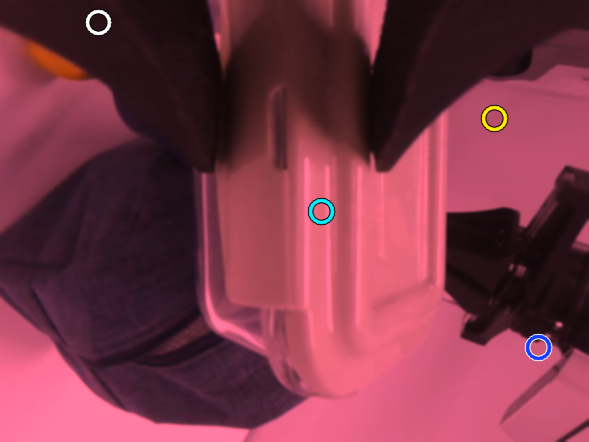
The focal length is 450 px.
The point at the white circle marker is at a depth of 6 cm.
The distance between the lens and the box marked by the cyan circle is 9 cm.
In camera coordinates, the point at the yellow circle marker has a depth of 83 cm.
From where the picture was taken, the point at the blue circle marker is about 60 cm away.
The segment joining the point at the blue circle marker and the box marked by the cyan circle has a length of 62 cm.
